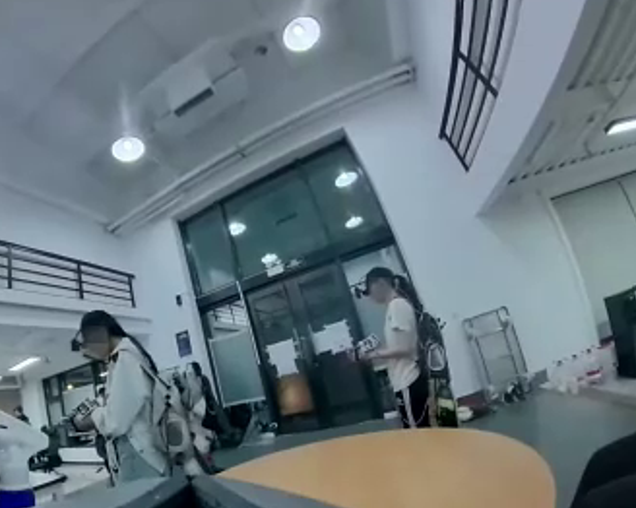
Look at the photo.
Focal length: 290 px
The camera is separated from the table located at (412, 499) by 18.5in.
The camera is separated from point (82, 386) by 130.0in.
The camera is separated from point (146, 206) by 157.5in.
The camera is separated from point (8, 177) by 98.5in.
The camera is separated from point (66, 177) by 127.4in.
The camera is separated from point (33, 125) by 95.8in.
